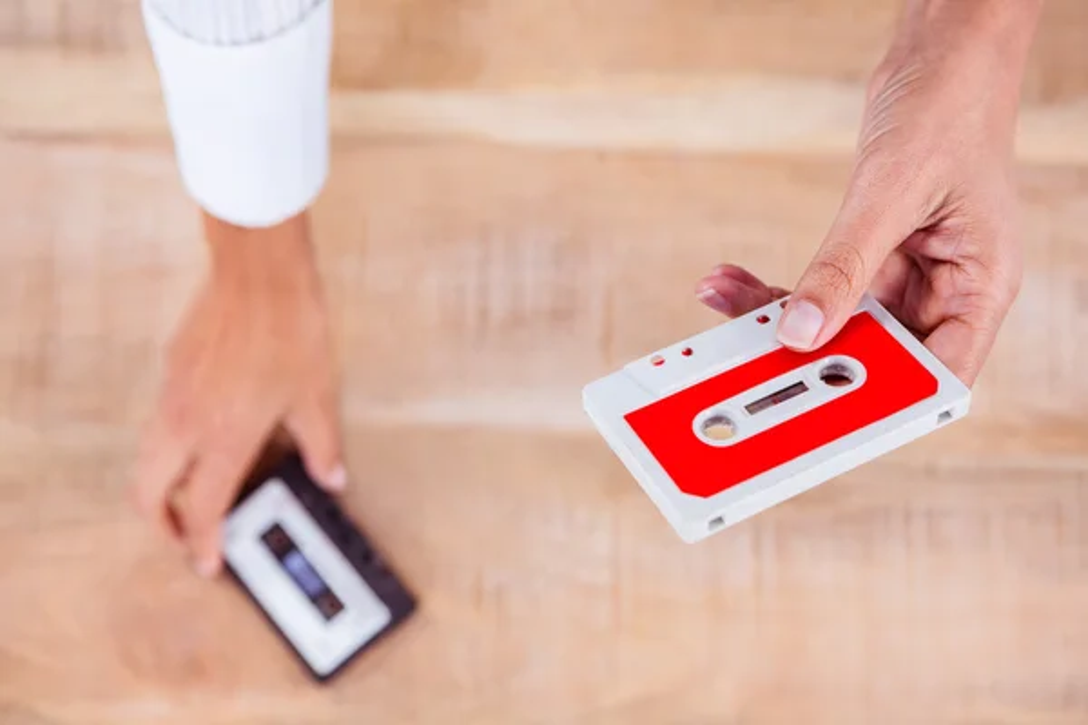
Out of the black cassette tape located at (x=312, y=570) and the red label on cassette, the one further from the camera is the black cassette tape.
In the real scene, the red label on cassette located at (x=786, y=435) and the black cassette tape located at (x=312, y=570) are separated by 270mm, point to point.
Between pixel (x=582, y=477) and the cassette tape located at (x=767, y=412), the one lying at greater depth is pixel (x=582, y=477).
The scene depth at pixel (x=138, y=263) is 956mm.
